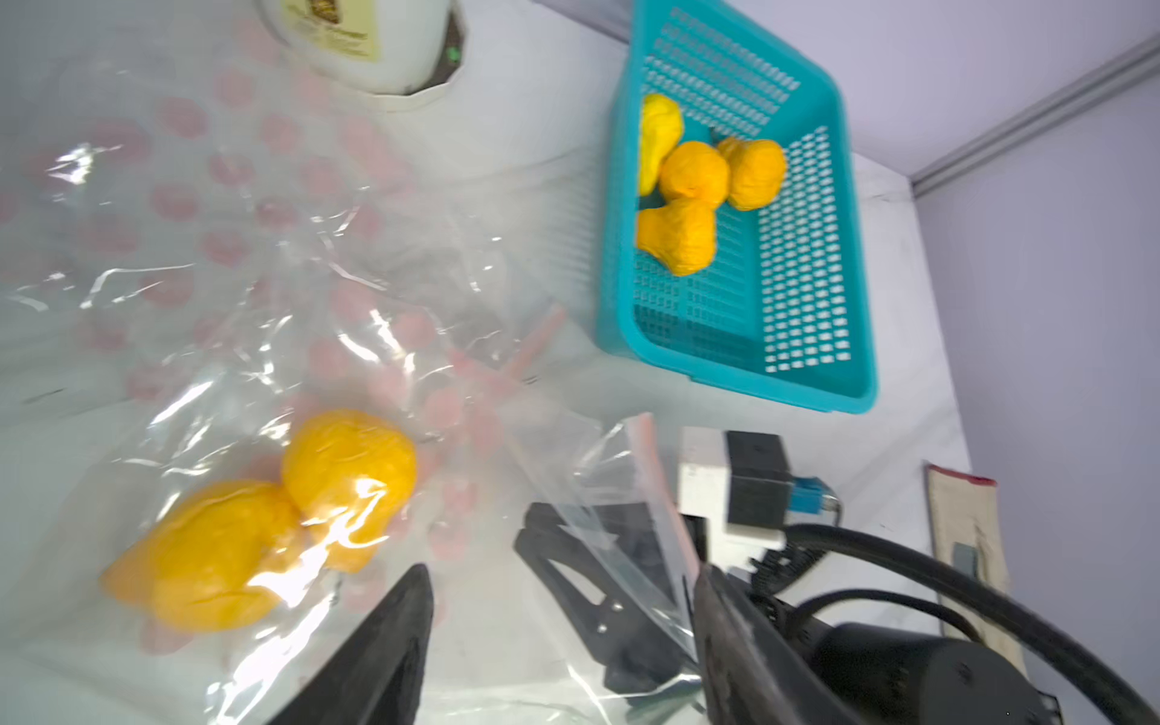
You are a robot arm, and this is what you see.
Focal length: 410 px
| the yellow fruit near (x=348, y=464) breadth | 69 mm |
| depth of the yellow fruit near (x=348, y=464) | 230 mm |
